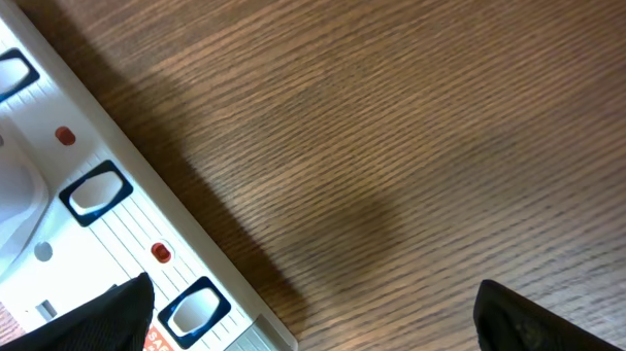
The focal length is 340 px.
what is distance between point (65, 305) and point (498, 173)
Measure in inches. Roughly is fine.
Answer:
It comes to 6 in.
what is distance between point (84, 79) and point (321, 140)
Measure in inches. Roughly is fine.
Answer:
It comes to 4 in.
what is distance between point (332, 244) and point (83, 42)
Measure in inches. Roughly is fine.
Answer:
It comes to 5 in.
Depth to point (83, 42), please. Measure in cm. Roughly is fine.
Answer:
Looks like 14 cm.
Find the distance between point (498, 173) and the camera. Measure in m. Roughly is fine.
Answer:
The camera is 0.12 m from point (498, 173).
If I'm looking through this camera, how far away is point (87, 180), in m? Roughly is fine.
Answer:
Roughly 0.12 m from the viewpoint.
